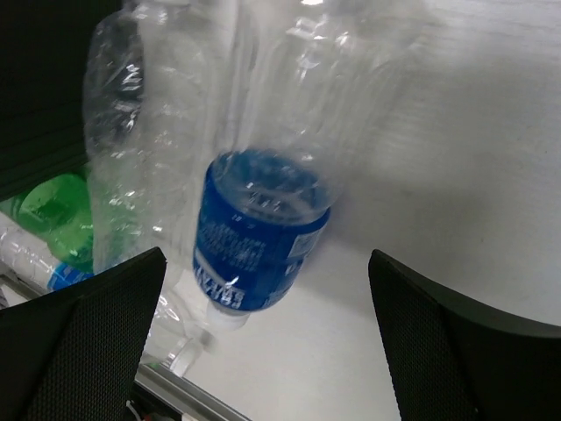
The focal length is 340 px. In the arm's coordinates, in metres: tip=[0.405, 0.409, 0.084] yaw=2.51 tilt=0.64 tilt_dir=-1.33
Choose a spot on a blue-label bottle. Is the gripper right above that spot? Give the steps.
Blue-label bottle: at (264, 230)
Spot straight below the gripper: (277, 243)
Error right in the image ≈ -0.006 m
Error up in the image ≈ 0.007 m
Image right, in the arm's axes = (cos(yaw), sin(yaw)) = (cos(2.51), sin(2.51)) = (-0.807, 0.590)
Image up, in the arm's axes = (-sin(yaw), cos(yaw)) = (-0.590, -0.807)
Move = error right × image right + error up × image up = -0.006 × (-0.807, 0.590) + 0.007 × (-0.590, -0.807) = (0.001, -0.009) m
New position = tip + move = (0.405, 0.409) + (0.001, -0.009) = (0.406, 0.400) m
Length of the move = √(0.001² + (-0.009)²) = 0.009 m
Lined up (within 0.02 m)? 0.009 < 0.02, so yes
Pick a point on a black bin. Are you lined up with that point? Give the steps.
Black bin: at (43, 79)
Spot straight below the gripper: (277, 243)
Error right in the image ≈ -0.124 m
Error up in the image ≈ 0.064 m
Image right, in the arm's axes = (cos(yaw), sin(yaw)) = (cos(2.51), sin(2.51)) = (-0.807, 0.590)
Image up, in the arm's axes = (-sin(yaw), cos(yaw)) = (-0.590, -0.807)
Move = error right × image right + error up × image up = -0.124 × (-0.807, 0.590) + 0.064 × (-0.590, -0.807) = (0.062, -0.125) m
New position = tip + move = (0.405, 0.409) + (0.062, -0.125) = (0.467, 0.284) m
Length of the move = √(0.062² + (-0.125)²) = 0.140 m
Lined up (within 0.02 m)? 0.140 ≥ 0.02, so no
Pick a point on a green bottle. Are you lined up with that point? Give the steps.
Green bottle: at (53, 216)
Spot straight below the gripper: (277, 243)
Error right in the image ≈ -0.205 m
Error up in the image ≈ -0.043 m, after correcting for the viewing angle (in raw pixels, the point is above the landing spot)
Image right, in the arm's axes = (cos(yaw), sin(yaw)) = (cos(2.51), sin(2.51)) = (-0.807, 0.590)
Image up, in the arm's axes = (-sin(yaw), cos(yaw)) = (-0.590, -0.807)
Move = error right × image right + error up × image up = -0.205 × (-0.807, 0.590) + (-0.043) × (-0.590, -0.807) = (0.191, -0.086) m
New position = tip + move = (0.405, 0.409) + (0.191, -0.086) = (0.596, 0.323) m
Length of the move = √(0.191² + (-0.086)²) = 0.209 m
Lined up (within 0.02 m)? 0.209 ≥ 0.02, so no
